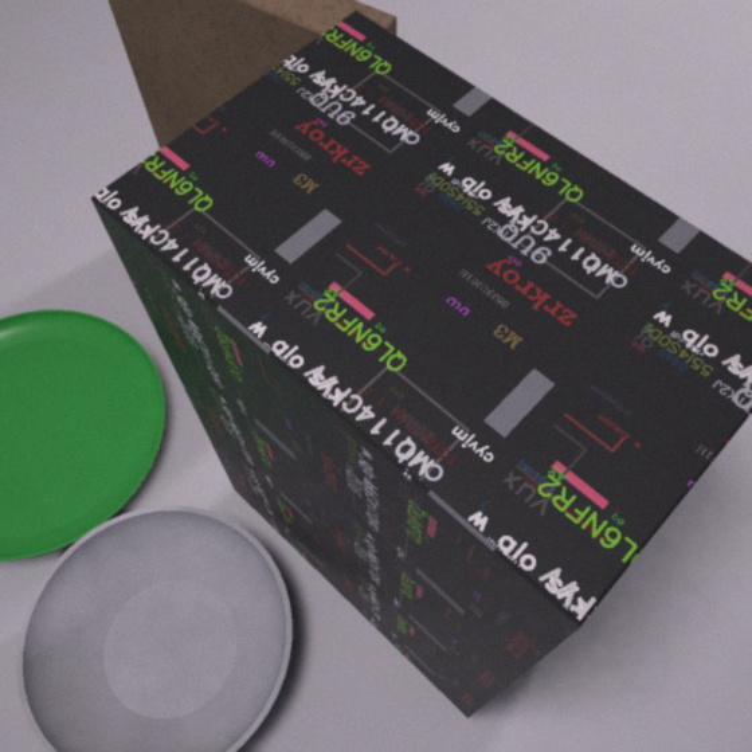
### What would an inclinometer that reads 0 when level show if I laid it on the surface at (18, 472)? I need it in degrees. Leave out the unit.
0

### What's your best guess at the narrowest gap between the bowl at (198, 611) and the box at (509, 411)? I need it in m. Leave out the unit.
0.012

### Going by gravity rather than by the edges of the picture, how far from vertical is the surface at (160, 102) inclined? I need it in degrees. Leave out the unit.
0

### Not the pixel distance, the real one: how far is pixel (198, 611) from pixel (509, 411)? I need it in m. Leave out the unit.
0.235

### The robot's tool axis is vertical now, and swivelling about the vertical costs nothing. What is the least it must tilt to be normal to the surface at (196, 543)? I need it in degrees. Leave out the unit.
42

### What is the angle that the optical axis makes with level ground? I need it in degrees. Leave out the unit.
62

